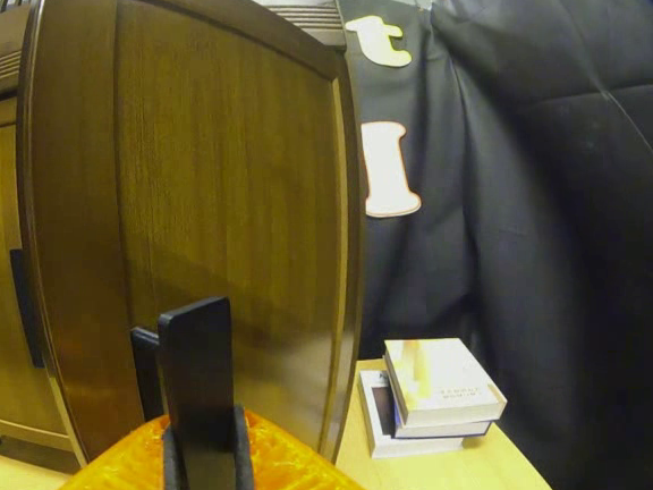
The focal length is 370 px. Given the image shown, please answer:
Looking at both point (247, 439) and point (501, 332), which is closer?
point (247, 439)

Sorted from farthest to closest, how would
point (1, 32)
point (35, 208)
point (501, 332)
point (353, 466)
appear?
1. point (501, 332)
2. point (353, 466)
3. point (1, 32)
4. point (35, 208)

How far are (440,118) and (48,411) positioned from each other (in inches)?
51.37

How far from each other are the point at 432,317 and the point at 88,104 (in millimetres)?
1161

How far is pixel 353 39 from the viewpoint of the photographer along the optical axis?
109.8 centimetres

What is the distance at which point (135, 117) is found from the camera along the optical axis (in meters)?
0.140

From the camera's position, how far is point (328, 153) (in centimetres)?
31.5

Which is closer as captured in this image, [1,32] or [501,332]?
[1,32]

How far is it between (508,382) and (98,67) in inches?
43.46

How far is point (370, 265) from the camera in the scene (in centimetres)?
110.7

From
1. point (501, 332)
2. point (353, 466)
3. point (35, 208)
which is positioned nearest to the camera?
point (35, 208)

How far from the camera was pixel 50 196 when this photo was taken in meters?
0.106

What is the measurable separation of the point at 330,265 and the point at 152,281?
19.2 centimetres

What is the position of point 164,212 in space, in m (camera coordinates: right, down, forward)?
(-0.076, -0.018, 0.160)

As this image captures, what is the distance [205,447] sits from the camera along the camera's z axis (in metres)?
0.110

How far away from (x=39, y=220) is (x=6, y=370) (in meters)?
0.385

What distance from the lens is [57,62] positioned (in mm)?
99

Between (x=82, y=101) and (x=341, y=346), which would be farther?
(x=341, y=346)

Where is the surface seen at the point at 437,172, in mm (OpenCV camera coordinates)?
(367, -255, 1120)

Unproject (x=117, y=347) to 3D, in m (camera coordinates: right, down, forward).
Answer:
(-0.090, 0.052, 0.135)

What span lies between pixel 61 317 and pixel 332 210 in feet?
0.814

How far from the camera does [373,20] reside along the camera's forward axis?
111.8 cm

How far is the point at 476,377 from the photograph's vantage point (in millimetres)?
586
